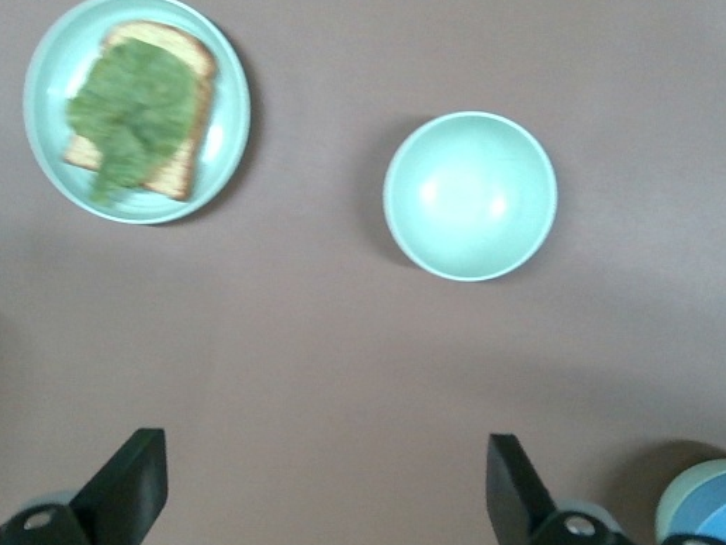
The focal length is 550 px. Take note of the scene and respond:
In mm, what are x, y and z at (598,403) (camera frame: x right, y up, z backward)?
(218, -121, -506)

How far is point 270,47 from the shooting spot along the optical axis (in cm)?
48.0

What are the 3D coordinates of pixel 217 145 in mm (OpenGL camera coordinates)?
(-130, 113, -483)

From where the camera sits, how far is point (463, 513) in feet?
1.723

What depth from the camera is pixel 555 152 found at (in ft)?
1.573

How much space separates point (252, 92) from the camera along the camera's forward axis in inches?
19.15

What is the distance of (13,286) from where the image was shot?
20.54 inches

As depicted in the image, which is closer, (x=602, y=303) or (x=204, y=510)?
(x=602, y=303)

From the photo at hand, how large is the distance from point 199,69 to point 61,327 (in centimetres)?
28.0

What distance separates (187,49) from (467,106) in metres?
0.248

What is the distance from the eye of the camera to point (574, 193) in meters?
0.483

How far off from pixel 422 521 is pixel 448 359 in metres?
0.161

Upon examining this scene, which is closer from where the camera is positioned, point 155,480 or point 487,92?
point 155,480

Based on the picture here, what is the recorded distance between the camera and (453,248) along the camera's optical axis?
1.558 ft

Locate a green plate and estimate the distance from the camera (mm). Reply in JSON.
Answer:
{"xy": [224, 54], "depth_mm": 468}

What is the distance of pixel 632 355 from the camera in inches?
19.62

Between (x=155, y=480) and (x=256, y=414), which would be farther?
(x=256, y=414)

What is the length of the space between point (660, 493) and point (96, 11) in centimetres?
67.4
